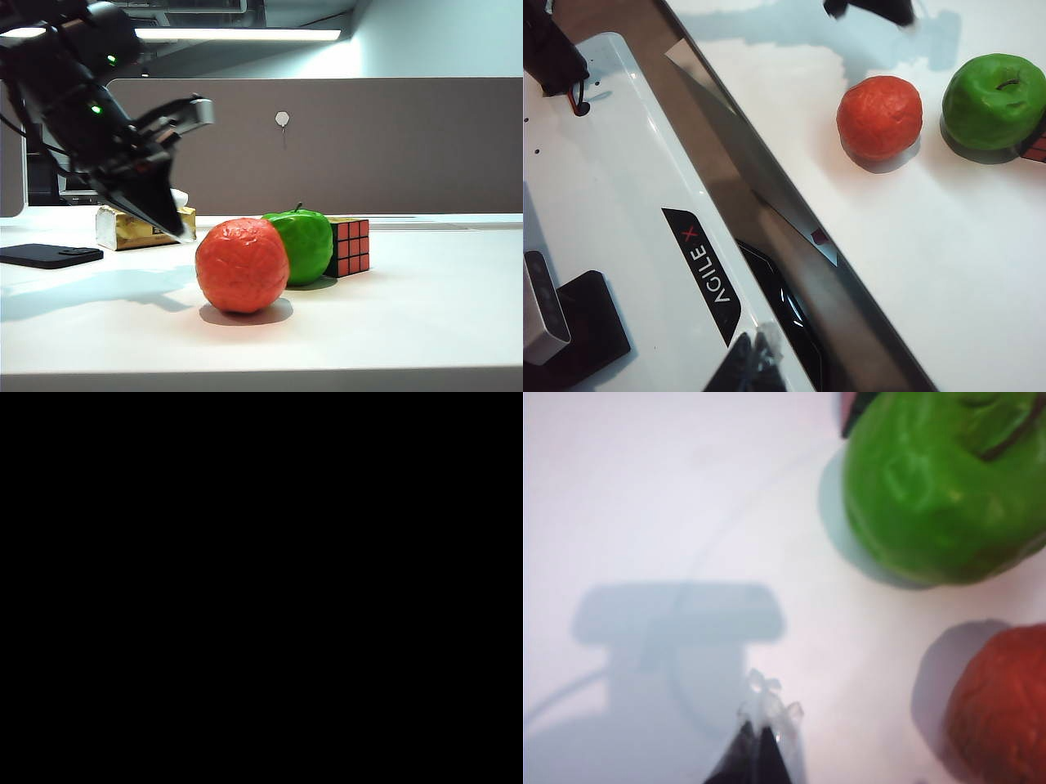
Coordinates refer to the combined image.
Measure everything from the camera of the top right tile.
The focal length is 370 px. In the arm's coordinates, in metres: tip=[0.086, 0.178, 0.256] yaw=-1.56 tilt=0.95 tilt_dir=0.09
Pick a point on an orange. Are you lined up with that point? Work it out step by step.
Orange: pixel (880, 117)
Spot straight below the gripper: (831, 351)
Offset right in the image ≈ 0.060 m
Offset up in the image ≈ 0.170 m
Image right, in the arm's axes = (cos(yaw), sin(yaw)) = (cos(-1.56), sin(-1.56)) = (0.011, -1.000)
Image up, in the arm's axes = (-sin(yaw), cos(yaw)) = (1.000, 0.011)
Move = offset right · image right + offset up · image up = 0.060 · (0.011, -1.000) + 0.170 · (1.000, 0.011) = (0.171, -0.058) m
Target = tip + move = (0.086, 0.178) + (0.171, -0.058) = (0.257, 0.120) m
Distance to move = √(0.171² + (-0.058)²) = 0.181 m
Lined up (within 0.02 m)? 0.181 ≥ 0.02, so no
